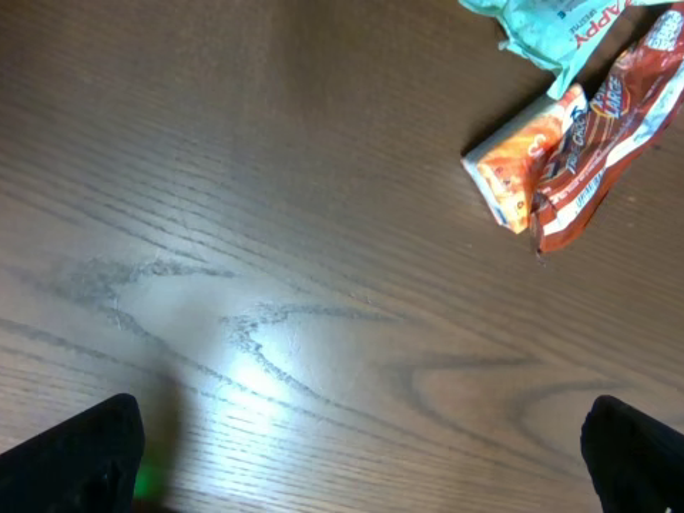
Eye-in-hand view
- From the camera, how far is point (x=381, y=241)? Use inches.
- 11.4 in.
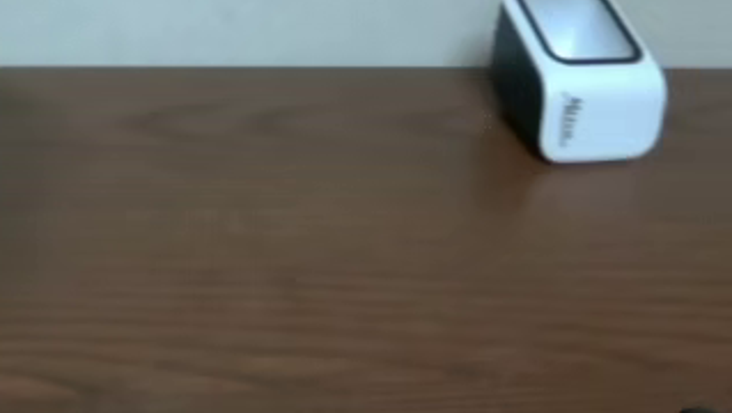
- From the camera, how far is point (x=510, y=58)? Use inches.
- 21.0 in.
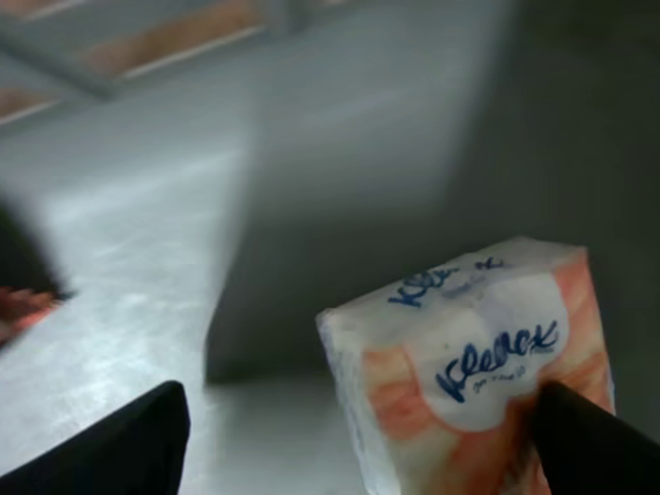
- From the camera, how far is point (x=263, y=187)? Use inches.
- 3.8 in.
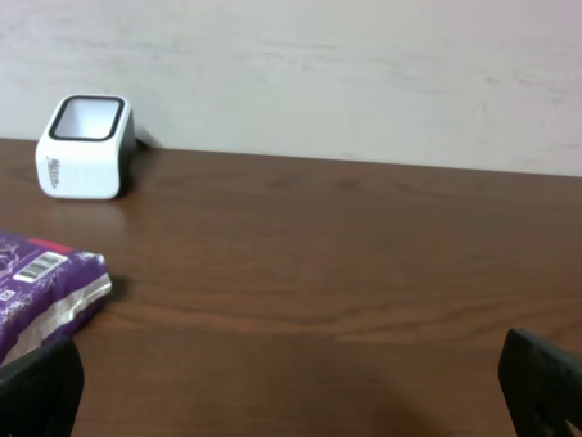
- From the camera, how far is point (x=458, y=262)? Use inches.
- 16.2 in.
